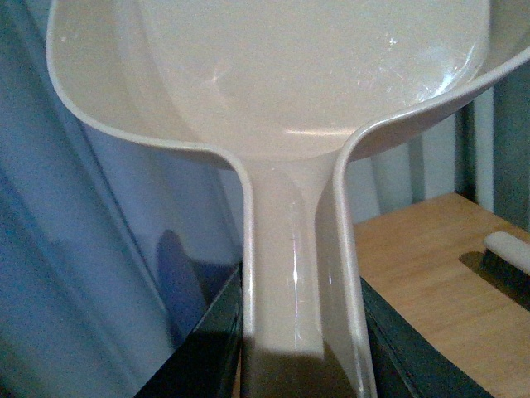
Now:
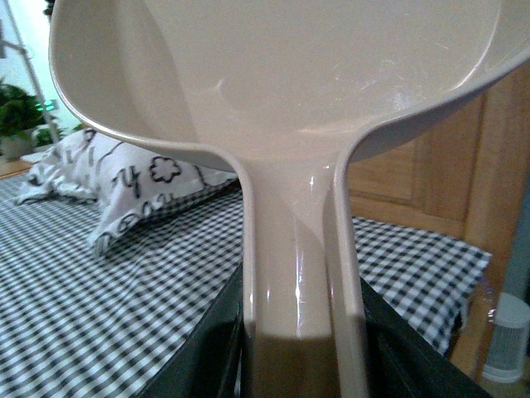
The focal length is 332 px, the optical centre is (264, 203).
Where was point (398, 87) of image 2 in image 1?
moved
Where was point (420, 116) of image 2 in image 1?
on the gripper
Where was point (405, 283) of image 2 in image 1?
out of view
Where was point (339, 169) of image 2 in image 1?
moved
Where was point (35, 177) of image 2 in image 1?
out of view
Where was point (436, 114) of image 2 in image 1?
on the gripper
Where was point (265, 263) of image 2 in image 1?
moved
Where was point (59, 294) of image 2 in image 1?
out of view
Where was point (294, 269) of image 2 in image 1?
moved
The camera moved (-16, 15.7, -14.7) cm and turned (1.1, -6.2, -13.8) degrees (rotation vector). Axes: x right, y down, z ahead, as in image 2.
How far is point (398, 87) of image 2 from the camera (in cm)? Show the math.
Same point in image 1: it moved, so can't triangulate
Estimated depth ≈ 15.9 cm
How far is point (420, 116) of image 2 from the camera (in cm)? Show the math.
Same point in image 1: it moves with the camera, so can't triangulate
Estimated depth ≈ 8.8 cm
